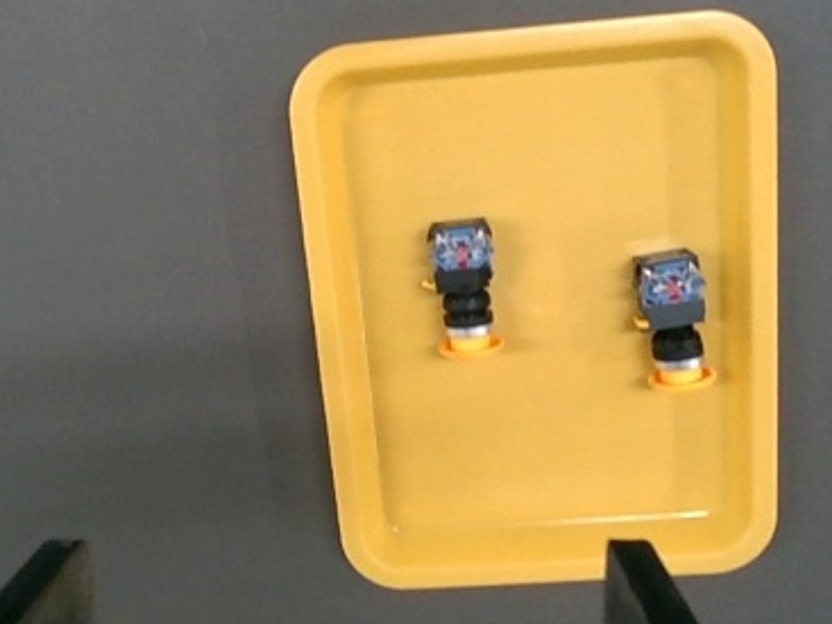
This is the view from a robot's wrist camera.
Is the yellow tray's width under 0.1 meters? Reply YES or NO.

NO

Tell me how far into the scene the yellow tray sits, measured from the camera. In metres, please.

0.512

